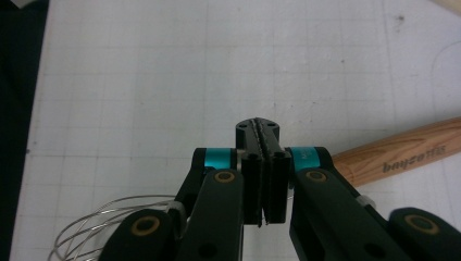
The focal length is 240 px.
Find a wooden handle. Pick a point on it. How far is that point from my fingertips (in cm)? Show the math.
Where the fingertips would meet: pixel (249, 143), depth ~ 11.2 cm
Wooden handle: pixel (412, 149), depth ~ 12.7 cm
Forward = object depth - fingertip depth = 12.7 - 11.2 = 1.5 cm
Right of the fingertips ~ 9.0 cm
Down from the fingertips ~ 0.4 cm
Distance = sqrt(forward**2 + right**2 + down**2) = sqrt(1.5**2 + 9.0**2 + 0.4**2) = 9.1 cm
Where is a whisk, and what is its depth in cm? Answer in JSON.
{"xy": [81, 240], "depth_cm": 14.6}
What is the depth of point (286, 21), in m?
0.17
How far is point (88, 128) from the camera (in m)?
0.16
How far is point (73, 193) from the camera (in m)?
0.15
